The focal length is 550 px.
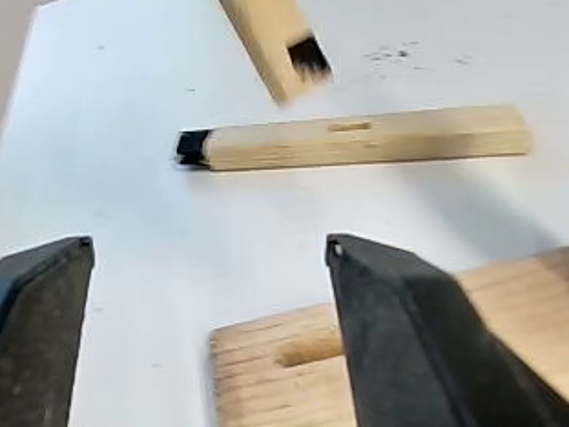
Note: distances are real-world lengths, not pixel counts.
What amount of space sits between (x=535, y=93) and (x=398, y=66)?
0.111 meters

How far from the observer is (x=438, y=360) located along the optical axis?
6.6 cm

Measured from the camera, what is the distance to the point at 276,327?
0.869ft

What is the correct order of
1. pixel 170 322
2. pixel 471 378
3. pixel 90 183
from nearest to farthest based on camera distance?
pixel 471 378 < pixel 170 322 < pixel 90 183

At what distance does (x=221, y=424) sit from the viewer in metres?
0.232

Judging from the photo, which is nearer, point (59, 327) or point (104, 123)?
point (59, 327)

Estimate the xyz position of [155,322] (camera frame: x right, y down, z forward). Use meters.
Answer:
(-0.073, 0.062, 0.309)

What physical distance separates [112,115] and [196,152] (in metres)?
0.143

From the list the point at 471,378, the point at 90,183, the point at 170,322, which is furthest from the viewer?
the point at 90,183

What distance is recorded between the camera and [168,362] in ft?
0.941

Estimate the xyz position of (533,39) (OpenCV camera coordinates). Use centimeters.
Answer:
(19.9, -14.0, 47.0)

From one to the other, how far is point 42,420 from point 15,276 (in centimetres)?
2.1

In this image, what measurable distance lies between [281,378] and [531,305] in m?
0.112

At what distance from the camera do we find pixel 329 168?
0.388 meters

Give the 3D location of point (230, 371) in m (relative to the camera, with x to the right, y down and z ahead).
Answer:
(-0.025, 0.072, 0.251)

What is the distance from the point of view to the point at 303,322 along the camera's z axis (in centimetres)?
26.5

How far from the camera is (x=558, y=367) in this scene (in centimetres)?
22.4

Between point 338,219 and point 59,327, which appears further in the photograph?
point 338,219

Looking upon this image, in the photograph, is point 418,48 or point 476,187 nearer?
point 476,187

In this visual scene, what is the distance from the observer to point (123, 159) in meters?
0.444

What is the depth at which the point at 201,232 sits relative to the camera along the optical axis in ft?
1.182

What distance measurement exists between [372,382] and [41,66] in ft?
2.138
